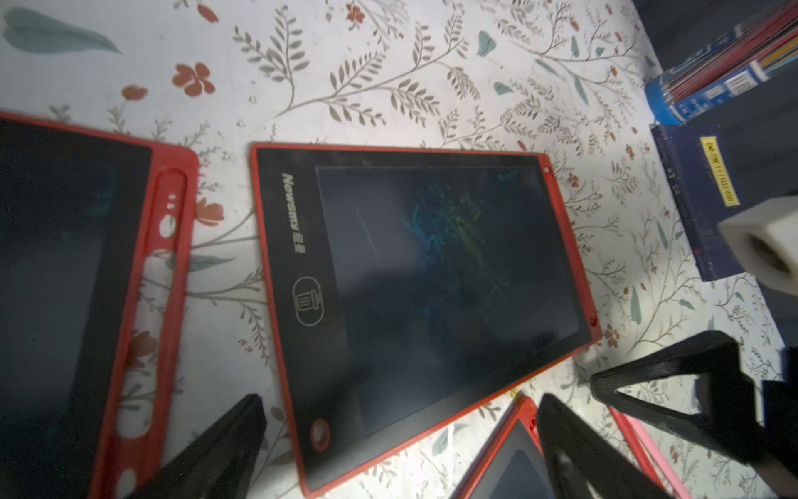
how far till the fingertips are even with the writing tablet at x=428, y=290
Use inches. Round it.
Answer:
about 3 inches
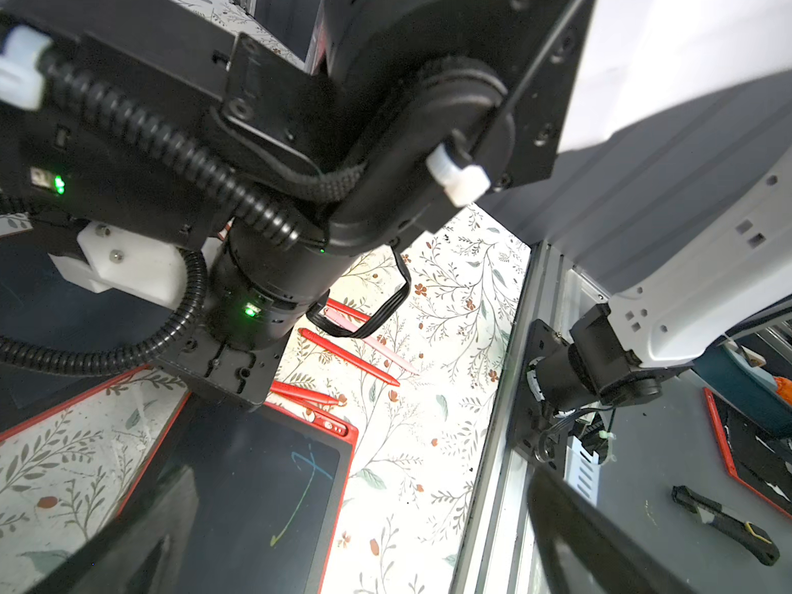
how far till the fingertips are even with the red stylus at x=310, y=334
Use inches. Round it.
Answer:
about 9 inches
